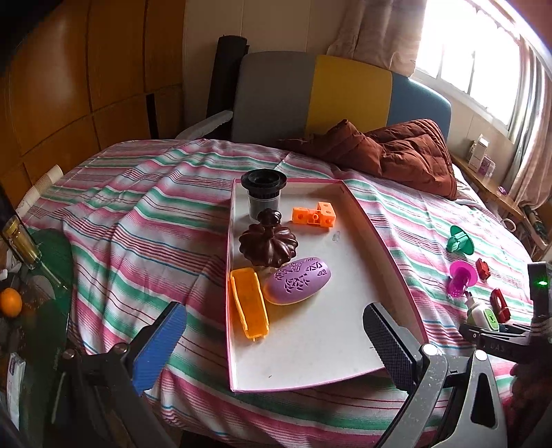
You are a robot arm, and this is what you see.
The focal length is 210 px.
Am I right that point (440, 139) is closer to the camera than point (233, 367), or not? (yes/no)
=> no
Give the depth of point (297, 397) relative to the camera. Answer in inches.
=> 6
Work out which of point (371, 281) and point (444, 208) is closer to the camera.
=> point (371, 281)
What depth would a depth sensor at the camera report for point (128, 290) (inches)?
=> 8
